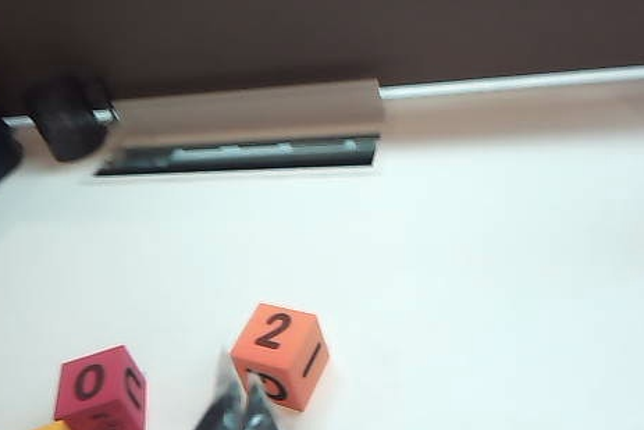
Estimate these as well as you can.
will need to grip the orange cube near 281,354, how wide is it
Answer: 7.2cm
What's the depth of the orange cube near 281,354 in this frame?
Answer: 45.4cm
